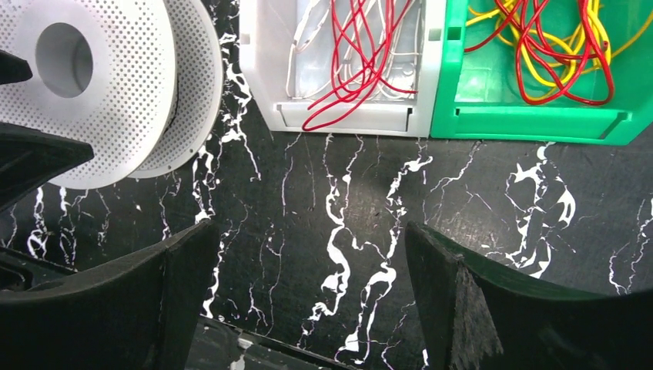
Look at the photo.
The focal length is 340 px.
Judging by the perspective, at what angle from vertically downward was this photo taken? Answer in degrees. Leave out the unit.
17

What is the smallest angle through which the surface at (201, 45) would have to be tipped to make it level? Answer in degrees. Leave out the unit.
1

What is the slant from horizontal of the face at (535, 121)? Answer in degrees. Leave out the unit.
41

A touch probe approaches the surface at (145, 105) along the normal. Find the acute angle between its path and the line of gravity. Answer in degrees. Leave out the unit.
2

